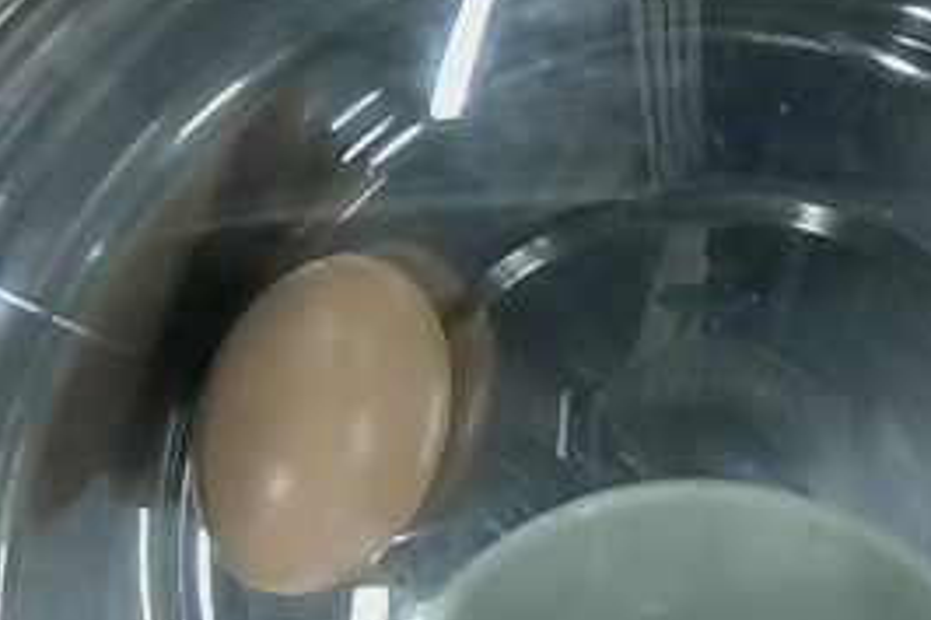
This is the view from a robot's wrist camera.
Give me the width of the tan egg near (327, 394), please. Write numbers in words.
Four centimetres.

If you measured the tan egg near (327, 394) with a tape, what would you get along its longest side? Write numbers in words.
Six centimetres.

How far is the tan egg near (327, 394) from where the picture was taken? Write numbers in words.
Twenty-seven centimetres.

